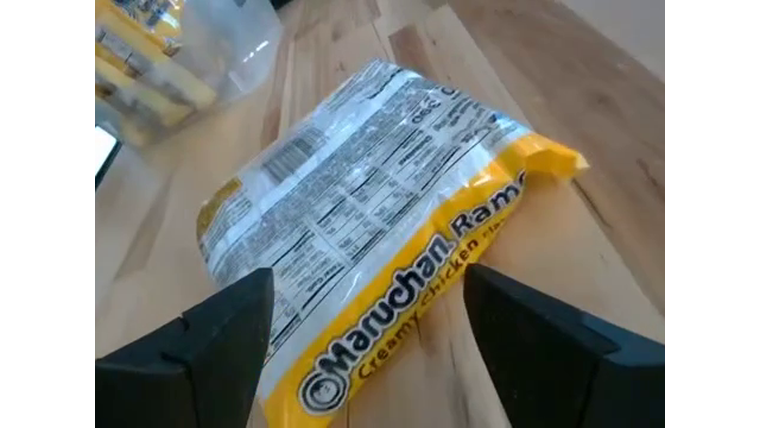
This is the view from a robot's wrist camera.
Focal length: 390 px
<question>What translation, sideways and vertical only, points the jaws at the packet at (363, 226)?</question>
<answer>left by 0.0 cm, then up by 0.7 cm</answer>
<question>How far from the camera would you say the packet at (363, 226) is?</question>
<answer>12.7 cm</answer>
